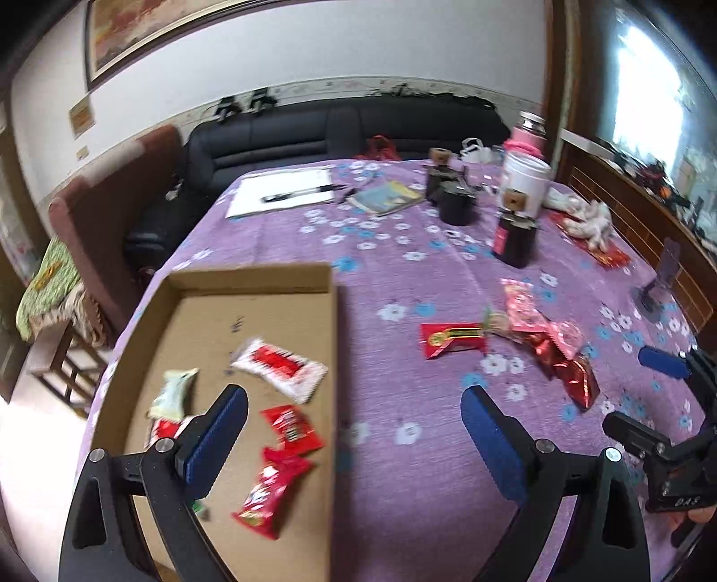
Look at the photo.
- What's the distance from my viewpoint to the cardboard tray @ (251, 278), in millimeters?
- 279 mm
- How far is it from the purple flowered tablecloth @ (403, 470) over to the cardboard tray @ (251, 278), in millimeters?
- 235 mm
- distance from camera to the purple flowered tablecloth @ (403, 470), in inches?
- 6.8 in
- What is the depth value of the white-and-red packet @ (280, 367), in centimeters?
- 21.5 cm
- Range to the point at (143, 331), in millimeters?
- 228 mm
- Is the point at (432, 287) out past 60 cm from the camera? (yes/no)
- no
